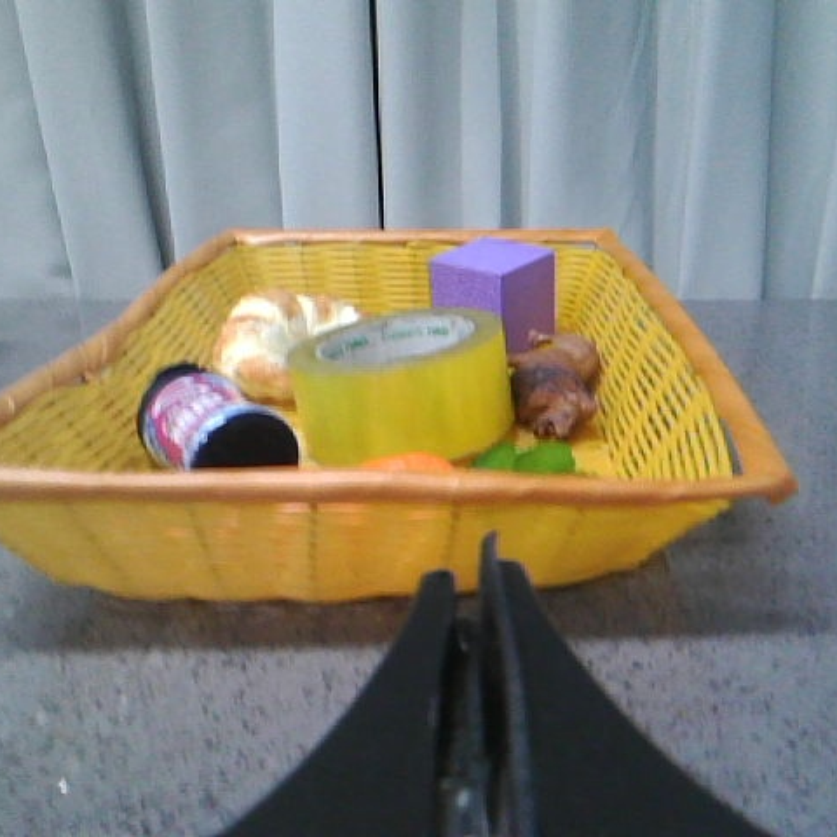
### Is the croissant at (267, 323) less than 20 centimetres from where the fingers end? True or false?
false

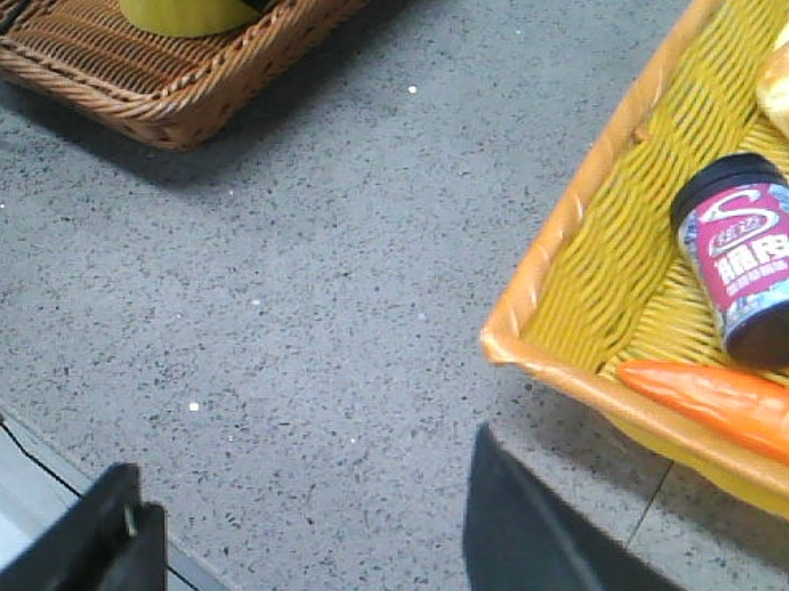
### Is the carrot less than 14 centimetres from where the fingers end? True or false?
false

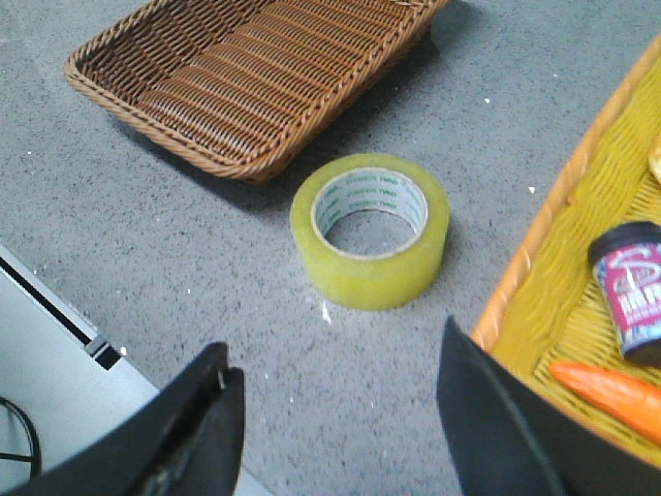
### Is the carrot at (627, 398) less than 40 centimetres from where the fingers end? True or false?
true

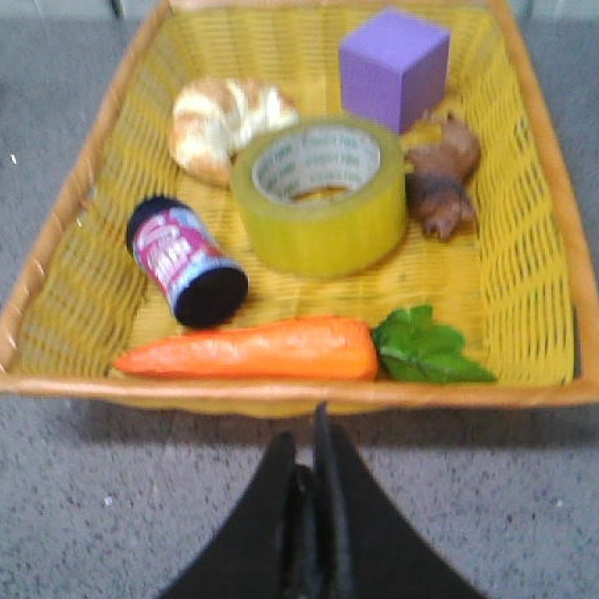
### Is the carrot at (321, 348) less than 47 centimetres from where the fingers end? True or false?
true

